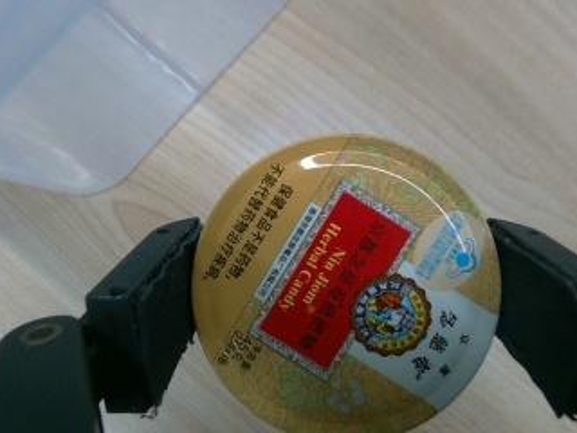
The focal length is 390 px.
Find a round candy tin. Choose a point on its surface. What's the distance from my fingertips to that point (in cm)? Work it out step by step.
Where the fingertips would meet: at (338, 239), depth: about 11.2 cm
Round candy tin: at (347, 289), depth: about 8.0 cm
Ahead = object depth - fingertip depth = 8.0 - 11.2 = -3.2 cm
Right of the fingertips: about -0.1 cm
Down from the fingertips: about 0.8 cm
Straight-line distance = sqrt(ahead^2 + right^2 + down^2) = sqrt((-3.2)^2 + (-0.1)^2 + 0.8^2) = 3.3 cm
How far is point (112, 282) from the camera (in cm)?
6.8
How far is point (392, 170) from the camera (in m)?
0.082
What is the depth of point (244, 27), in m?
0.183
